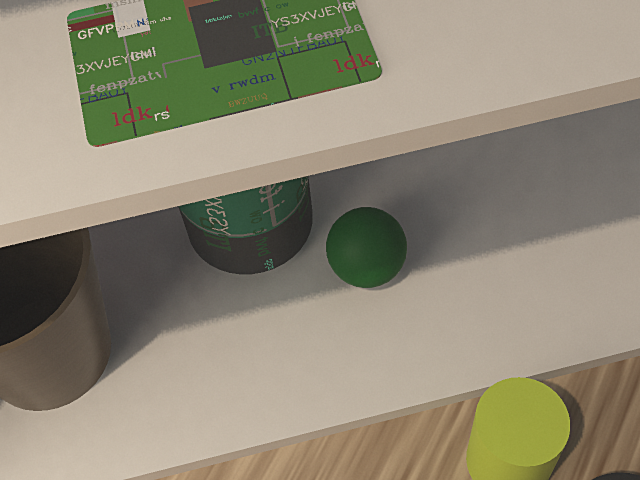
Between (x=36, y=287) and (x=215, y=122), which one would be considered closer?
(x=215, y=122)

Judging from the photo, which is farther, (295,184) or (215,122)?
(295,184)

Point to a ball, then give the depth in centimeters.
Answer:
(366, 247), 44.4 centimeters

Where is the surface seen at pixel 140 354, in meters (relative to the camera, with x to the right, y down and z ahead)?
(-0.088, 0.056, 0.463)

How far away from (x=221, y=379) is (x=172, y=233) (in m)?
0.089

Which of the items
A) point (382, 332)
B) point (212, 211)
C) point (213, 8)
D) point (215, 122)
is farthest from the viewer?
point (382, 332)

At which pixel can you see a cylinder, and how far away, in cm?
(517, 431), 39.0 cm

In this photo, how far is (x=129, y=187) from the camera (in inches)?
10.09

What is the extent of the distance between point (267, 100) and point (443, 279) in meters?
0.228

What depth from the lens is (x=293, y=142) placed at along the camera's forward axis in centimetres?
26.1

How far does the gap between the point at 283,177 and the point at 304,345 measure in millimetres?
207

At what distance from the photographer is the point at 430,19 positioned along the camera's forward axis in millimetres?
282

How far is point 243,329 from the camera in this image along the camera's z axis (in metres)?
0.466

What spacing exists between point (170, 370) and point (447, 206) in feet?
0.544

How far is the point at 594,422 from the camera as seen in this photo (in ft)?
1.451

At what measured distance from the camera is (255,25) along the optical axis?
0.284 meters

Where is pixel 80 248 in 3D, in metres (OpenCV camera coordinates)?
(-0.107, 0.004, 0.424)

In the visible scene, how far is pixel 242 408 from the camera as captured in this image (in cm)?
44.5

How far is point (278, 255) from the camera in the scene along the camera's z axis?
0.469 metres
